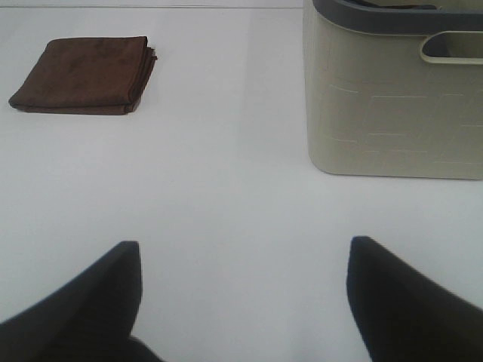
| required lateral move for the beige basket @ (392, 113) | Right. |
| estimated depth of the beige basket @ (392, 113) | 351 millimetres. |
